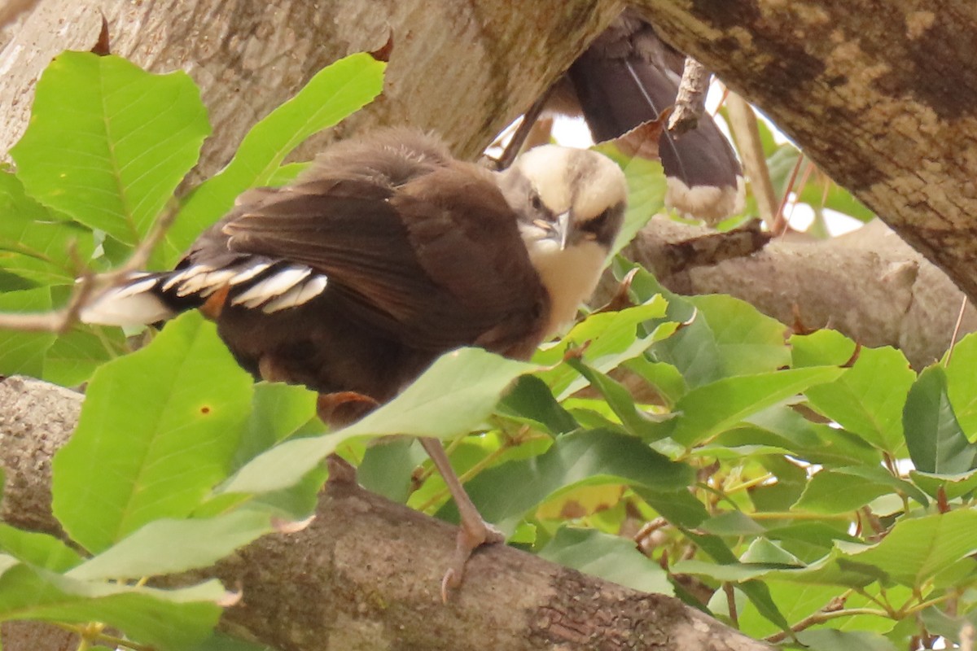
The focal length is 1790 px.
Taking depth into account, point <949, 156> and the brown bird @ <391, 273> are 217 millimetres apart.
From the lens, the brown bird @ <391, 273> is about 703 millimetres away.
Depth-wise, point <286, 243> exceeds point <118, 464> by 154 millimetres.
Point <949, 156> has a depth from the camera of 663 millimetres.
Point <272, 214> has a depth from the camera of 679 millimetres.
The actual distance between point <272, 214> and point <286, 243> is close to 13 millimetres.
